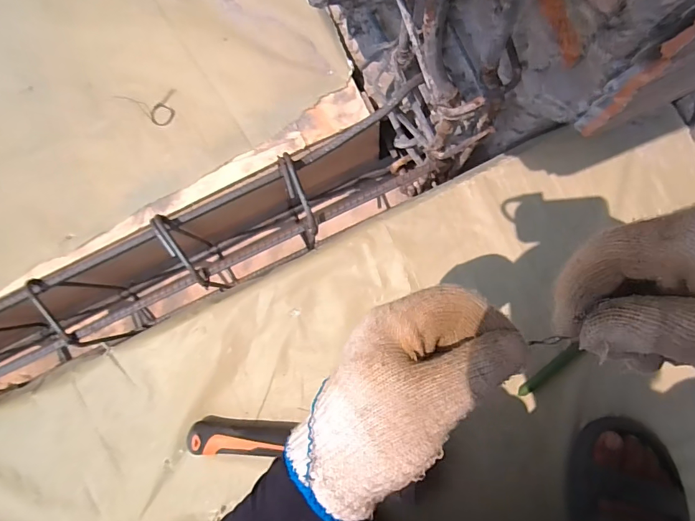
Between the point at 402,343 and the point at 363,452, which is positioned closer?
the point at 363,452

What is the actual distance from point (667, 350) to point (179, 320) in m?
0.53

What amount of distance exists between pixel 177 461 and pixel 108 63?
1.737 feet

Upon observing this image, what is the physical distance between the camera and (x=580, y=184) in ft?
1.72

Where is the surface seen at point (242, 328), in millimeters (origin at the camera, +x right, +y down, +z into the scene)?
(-135, 88, 542)

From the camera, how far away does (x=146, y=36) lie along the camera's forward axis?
56.6 centimetres

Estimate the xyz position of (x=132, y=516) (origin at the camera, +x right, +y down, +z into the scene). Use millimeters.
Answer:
(-272, 324, 534)

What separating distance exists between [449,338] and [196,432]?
1.283 feet

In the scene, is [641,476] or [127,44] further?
[127,44]

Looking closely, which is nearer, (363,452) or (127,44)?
(363,452)

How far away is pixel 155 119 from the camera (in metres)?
0.57

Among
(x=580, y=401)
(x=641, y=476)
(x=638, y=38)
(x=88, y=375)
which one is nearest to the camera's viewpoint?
(x=638, y=38)

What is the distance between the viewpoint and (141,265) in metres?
0.81

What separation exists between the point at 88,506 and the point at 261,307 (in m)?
0.34

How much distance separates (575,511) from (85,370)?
2.032 feet

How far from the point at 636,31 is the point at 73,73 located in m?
0.64

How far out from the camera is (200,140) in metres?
0.56

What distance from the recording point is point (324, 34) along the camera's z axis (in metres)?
0.56

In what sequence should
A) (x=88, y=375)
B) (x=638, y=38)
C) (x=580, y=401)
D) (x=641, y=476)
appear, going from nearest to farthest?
(x=638, y=38) < (x=641, y=476) < (x=580, y=401) < (x=88, y=375)

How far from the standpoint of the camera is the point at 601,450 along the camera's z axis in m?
0.47

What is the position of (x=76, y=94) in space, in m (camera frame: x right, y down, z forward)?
(-0.364, -0.224, 0.570)

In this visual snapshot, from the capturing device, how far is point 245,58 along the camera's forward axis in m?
0.56

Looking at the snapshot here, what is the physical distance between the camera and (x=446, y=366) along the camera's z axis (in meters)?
0.21
